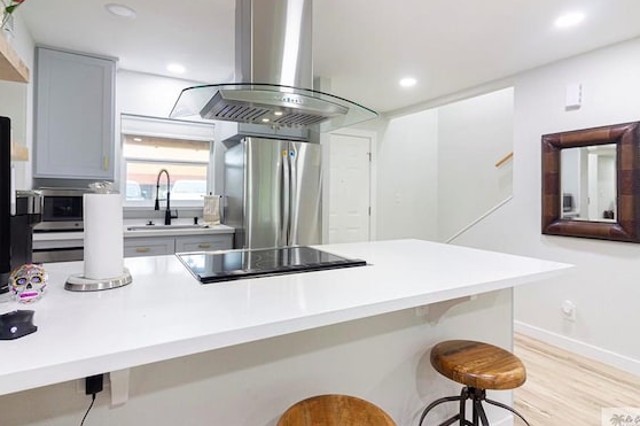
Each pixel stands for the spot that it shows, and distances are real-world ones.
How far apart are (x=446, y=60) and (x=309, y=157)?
150cm

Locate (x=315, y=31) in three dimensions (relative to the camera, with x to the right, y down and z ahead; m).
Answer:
(-0.03, -1.34, 2.54)

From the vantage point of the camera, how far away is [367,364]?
56.5 inches

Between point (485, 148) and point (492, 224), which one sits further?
point (485, 148)

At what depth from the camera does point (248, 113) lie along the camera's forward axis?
5.44 ft

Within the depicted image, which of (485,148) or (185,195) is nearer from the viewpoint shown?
(185,195)

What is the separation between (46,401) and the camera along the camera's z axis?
0.93 meters

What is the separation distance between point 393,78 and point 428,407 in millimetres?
3013

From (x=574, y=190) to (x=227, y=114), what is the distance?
2.87 metres

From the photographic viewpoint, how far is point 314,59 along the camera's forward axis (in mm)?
3067

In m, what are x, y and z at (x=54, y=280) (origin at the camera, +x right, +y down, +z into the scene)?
(-0.91, 0.23, 1.21)

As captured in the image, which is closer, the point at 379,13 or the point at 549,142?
the point at 379,13

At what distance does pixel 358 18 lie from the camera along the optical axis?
234cm

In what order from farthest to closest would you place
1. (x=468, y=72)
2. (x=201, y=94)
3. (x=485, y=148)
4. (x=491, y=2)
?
(x=485, y=148), (x=468, y=72), (x=491, y=2), (x=201, y=94)

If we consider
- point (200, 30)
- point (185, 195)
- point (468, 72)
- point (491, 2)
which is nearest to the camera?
point (491, 2)

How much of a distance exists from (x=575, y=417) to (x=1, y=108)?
4301 mm

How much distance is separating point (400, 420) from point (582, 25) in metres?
2.75

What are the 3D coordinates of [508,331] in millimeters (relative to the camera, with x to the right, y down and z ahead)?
(1000, 624, 1862)

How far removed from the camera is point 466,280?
128 centimetres

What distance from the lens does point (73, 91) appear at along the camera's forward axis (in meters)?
2.91

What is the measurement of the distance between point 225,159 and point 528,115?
3.06 m

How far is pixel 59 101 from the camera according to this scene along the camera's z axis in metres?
2.84

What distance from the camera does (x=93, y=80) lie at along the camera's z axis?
2986 millimetres
